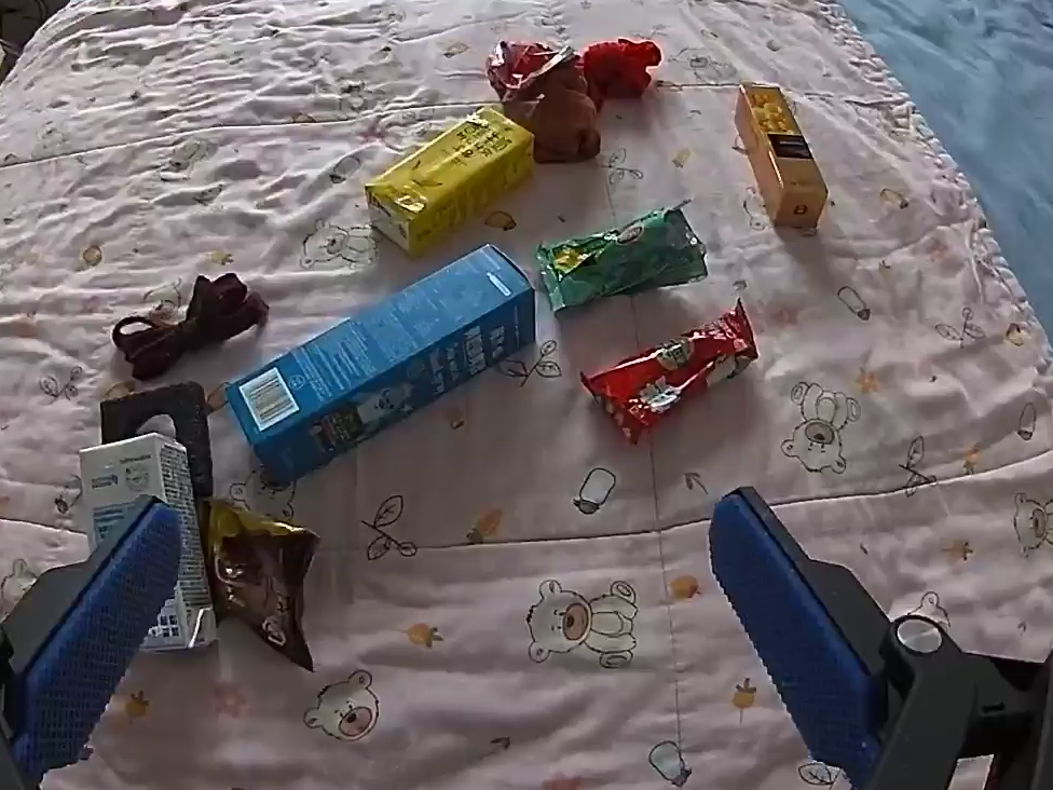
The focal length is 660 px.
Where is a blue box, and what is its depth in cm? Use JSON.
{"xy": [424, 340], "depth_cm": 35.2}
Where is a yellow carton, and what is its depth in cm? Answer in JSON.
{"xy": [484, 154], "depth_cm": 45.0}
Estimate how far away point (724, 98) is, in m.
0.511
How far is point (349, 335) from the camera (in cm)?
36.1
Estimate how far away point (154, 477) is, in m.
0.307
